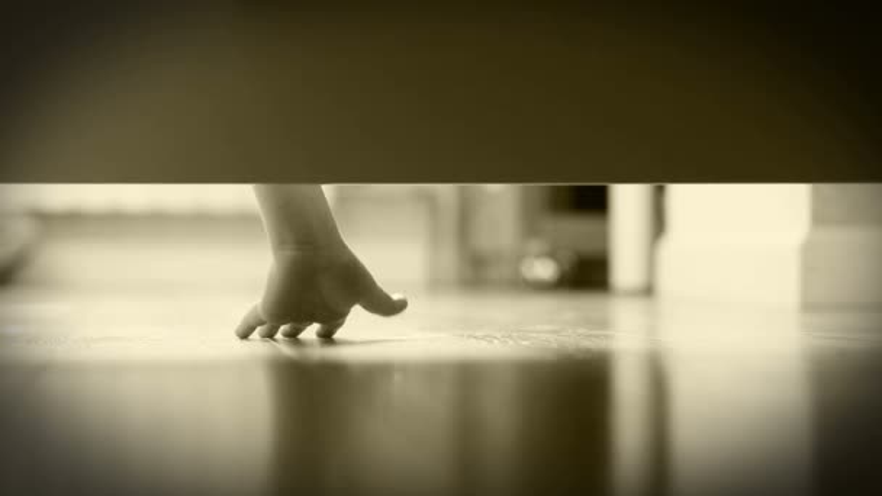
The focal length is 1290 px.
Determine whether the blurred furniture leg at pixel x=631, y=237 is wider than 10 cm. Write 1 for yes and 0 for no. 0
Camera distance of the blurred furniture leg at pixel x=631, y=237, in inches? 61.5 in
